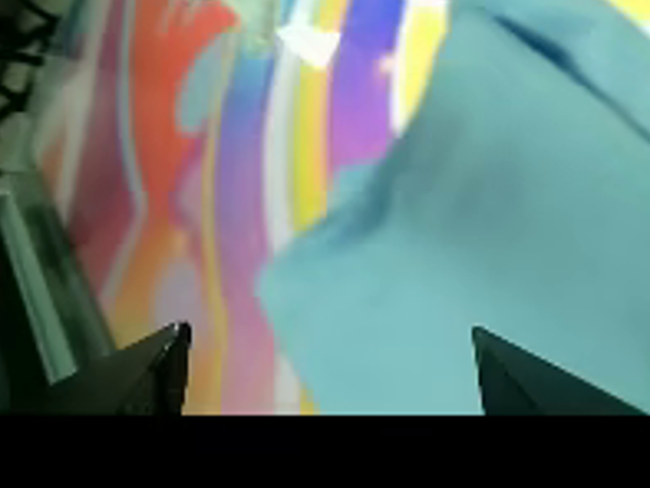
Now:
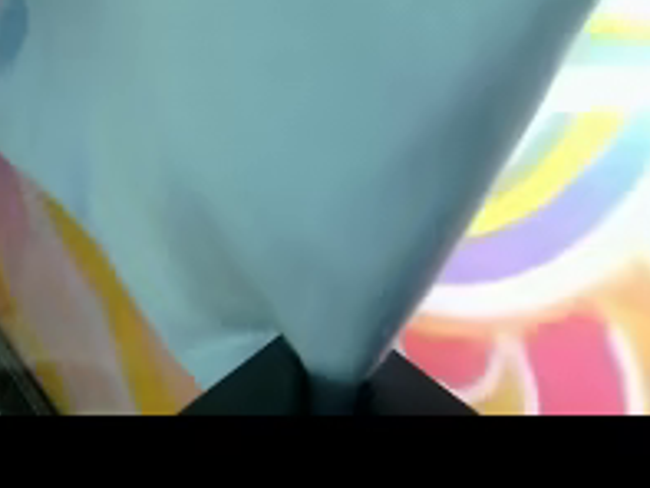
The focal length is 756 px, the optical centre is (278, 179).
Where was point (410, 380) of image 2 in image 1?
on the gripper
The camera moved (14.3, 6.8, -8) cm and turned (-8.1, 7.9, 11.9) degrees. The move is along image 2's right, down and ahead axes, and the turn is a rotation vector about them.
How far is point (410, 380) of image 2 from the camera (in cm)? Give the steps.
Match in image 1: it moves with the camera, so can't triangulate
Depth by eye ≈ 15.3 cm
